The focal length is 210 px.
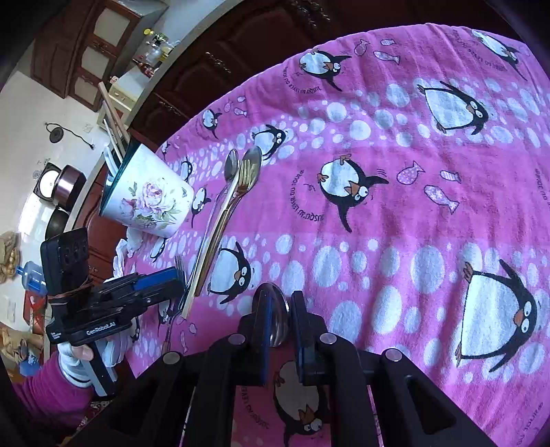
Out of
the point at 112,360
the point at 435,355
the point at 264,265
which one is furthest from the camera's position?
the point at 112,360

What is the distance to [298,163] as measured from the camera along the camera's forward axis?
16.9 centimetres

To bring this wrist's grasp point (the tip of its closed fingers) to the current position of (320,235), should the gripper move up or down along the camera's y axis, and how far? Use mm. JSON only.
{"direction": "up", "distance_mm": 42}

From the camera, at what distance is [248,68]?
61.0 cm

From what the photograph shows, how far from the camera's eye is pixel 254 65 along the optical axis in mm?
597

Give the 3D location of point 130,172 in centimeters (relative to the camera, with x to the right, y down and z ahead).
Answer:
(-17.2, -8.4, 19.5)

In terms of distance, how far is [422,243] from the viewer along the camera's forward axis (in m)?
0.09

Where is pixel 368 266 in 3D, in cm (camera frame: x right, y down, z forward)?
(4.8, 1.1, 10.4)

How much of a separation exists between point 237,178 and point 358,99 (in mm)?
147

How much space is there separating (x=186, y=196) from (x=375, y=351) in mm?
281

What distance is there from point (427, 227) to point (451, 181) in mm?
36

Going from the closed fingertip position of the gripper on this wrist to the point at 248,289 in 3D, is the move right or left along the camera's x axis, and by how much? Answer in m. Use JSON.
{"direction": "left", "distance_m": 0.022}

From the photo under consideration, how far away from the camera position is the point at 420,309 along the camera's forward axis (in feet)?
0.26

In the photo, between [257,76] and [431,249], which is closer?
[431,249]

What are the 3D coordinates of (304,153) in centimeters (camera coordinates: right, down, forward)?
(2.3, -7.8, 17.0)

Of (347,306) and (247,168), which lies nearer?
(347,306)

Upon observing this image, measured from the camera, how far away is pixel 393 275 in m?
0.09

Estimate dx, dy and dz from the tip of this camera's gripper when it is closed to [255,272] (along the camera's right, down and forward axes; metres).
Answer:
(-0.017, -0.016, 0.022)

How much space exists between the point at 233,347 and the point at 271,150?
0.611 ft

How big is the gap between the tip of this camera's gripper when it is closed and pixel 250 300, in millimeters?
25

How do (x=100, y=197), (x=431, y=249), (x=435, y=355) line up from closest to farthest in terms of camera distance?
(x=435, y=355), (x=431, y=249), (x=100, y=197)

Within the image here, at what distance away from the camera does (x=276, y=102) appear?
0.20 m

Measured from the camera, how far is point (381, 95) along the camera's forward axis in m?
0.13

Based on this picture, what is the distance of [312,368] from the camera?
6.7cm

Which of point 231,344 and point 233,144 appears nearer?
point 231,344

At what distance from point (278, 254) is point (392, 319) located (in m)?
0.09
